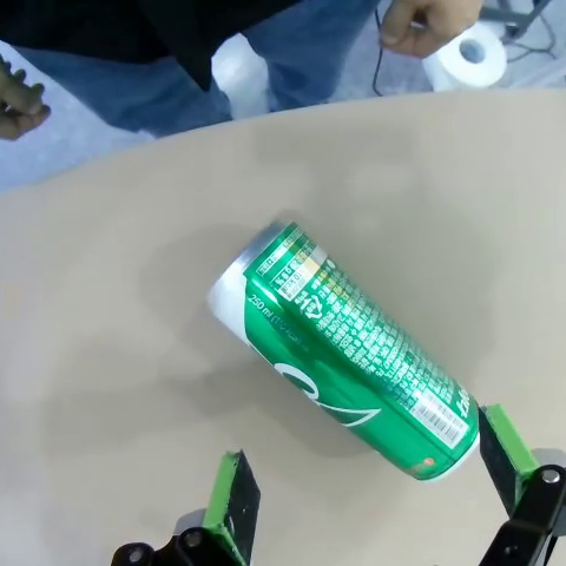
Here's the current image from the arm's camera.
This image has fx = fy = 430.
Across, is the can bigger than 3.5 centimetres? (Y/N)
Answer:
Y.
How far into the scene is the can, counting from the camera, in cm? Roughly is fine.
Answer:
Depth: 16 centimetres.
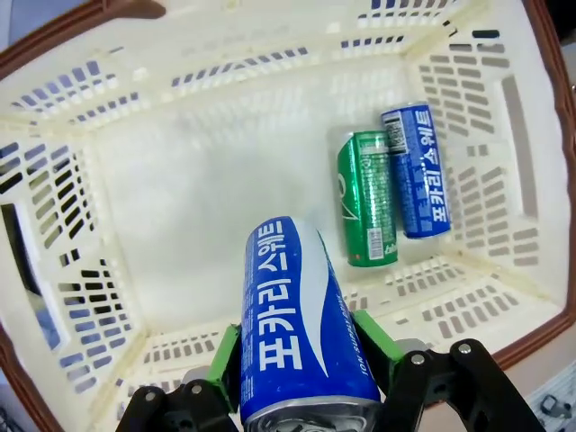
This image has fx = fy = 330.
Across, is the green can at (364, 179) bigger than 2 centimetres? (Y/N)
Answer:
Y.
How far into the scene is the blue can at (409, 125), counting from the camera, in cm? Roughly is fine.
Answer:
Depth: 28 centimetres.
